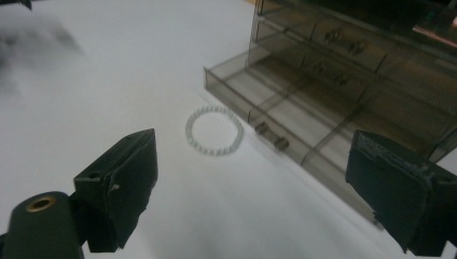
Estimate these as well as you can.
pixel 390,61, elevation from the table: 3.4 inches
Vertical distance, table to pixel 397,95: 2.4 inches
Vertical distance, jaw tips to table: 3.8 inches
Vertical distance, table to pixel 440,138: 1.8 inches
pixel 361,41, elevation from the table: 3.6 inches
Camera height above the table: 7.3 inches
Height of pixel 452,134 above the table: 2.1 inches
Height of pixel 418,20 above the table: 3.3 inches
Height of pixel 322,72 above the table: 1.9 inches
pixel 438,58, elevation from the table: 4.0 inches
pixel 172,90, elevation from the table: 0.0 inches
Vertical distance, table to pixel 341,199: 0.0 inches
